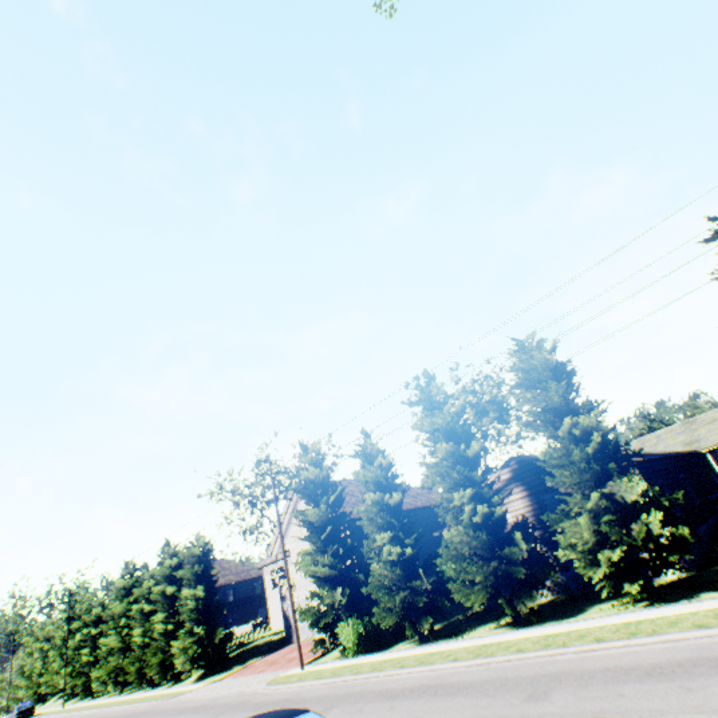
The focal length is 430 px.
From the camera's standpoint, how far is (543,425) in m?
18.0

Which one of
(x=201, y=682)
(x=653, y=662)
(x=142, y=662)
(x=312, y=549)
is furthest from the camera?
(x=142, y=662)

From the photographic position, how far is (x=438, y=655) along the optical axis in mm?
16878

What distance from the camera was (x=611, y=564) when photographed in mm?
14802

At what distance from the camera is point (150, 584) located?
45.0 meters

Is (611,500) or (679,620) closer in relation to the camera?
(679,620)

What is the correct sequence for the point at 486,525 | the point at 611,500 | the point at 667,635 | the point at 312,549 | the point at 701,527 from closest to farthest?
the point at 667,635
the point at 611,500
the point at 486,525
the point at 701,527
the point at 312,549

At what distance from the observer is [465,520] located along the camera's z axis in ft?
62.6

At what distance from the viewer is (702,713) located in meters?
7.16

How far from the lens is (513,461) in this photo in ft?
75.7

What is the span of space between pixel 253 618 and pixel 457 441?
64.9m

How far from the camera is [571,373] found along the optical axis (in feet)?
58.6

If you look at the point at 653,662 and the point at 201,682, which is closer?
the point at 653,662

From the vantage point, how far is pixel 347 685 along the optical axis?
17.5 metres

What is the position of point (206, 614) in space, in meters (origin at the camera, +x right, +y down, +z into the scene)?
(-12.61, 21.39, 37.33)

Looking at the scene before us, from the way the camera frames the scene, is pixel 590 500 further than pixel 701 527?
No

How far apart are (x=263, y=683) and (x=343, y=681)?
8010 millimetres

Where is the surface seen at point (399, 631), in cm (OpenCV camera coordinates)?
(233, 1518, 2456)

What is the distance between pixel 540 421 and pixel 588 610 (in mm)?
7300

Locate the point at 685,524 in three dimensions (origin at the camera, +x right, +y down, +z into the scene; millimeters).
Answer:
(14965, 7617, 19620)

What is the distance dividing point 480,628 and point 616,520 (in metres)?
8.74

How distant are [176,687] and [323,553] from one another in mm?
19983

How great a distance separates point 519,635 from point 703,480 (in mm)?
20105
